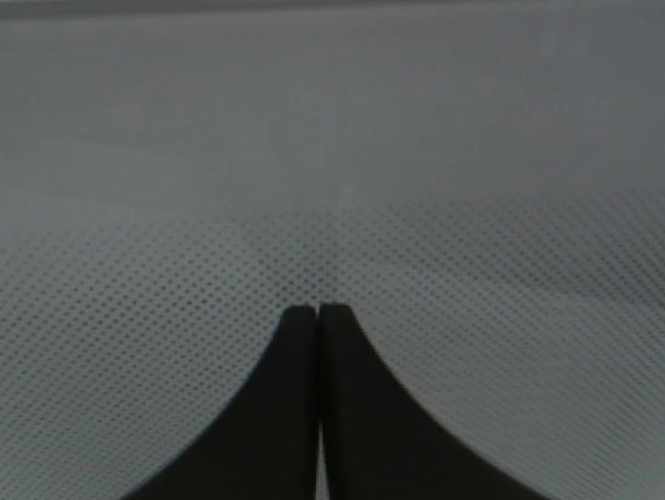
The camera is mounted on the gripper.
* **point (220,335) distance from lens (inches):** 9.0
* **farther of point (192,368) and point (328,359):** point (192,368)
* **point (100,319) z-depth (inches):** 8.3
